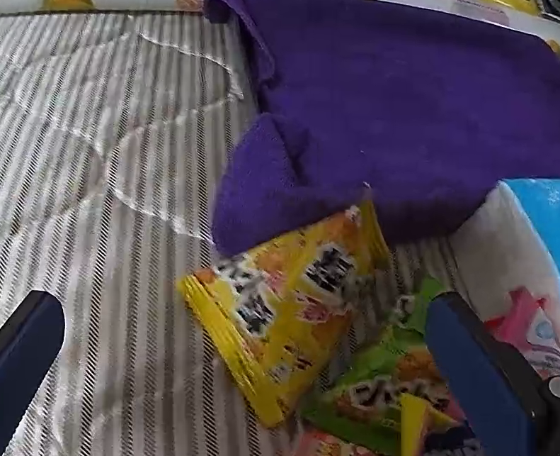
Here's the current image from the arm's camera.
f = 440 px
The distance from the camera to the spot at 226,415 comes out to 15.9cm.
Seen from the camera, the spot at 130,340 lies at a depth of 16.8cm.
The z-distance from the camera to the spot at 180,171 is 22.4cm.
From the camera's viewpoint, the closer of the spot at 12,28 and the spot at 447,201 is the spot at 447,201.
